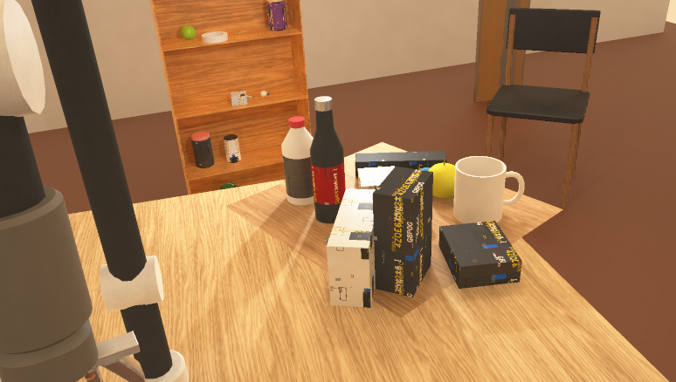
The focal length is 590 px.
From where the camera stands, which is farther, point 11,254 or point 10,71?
point 11,254

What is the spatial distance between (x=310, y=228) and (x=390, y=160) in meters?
0.258

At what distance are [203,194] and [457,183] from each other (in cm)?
52.5

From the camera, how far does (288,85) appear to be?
111.12 inches

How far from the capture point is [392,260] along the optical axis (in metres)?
0.863

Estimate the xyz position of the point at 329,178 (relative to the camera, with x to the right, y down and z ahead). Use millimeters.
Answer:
(-15, -23, 1043)

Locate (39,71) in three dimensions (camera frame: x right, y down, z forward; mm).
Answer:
(-150, -60, 298)

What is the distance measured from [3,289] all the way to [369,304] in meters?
0.622

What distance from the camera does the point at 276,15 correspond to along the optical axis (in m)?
2.545

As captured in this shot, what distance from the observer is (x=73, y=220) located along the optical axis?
45.42 inches

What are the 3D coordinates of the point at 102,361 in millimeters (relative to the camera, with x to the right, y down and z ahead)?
(-138, 100, 345)

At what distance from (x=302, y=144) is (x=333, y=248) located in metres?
0.332

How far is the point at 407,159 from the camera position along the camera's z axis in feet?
4.032

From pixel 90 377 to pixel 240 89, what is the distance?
8.232ft

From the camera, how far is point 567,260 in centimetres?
242.9

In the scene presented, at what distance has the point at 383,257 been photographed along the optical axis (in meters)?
0.868

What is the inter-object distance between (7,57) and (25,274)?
0.105 m

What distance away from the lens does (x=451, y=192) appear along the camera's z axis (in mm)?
1118

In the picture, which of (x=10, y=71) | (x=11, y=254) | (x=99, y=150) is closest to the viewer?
(x=10, y=71)

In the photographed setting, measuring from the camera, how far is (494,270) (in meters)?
0.882

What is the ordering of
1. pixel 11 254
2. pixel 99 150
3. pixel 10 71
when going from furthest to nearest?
pixel 99 150 → pixel 11 254 → pixel 10 71
